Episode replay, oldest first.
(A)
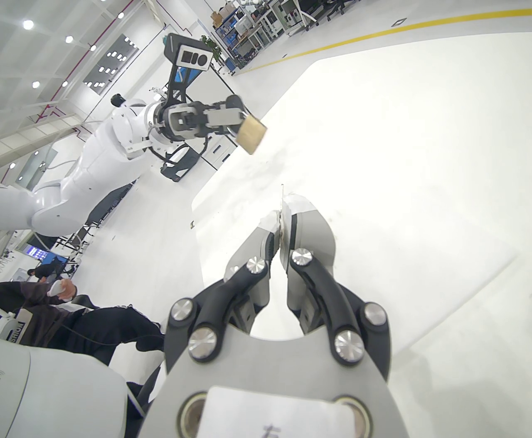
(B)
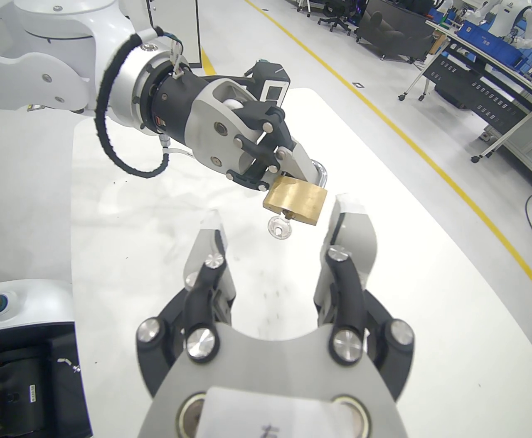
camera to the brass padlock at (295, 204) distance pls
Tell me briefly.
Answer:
16.5 centimeters.
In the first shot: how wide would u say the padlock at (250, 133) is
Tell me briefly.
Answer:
3.6 centimeters
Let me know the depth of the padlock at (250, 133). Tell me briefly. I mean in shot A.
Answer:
Close to 28.0 centimeters.
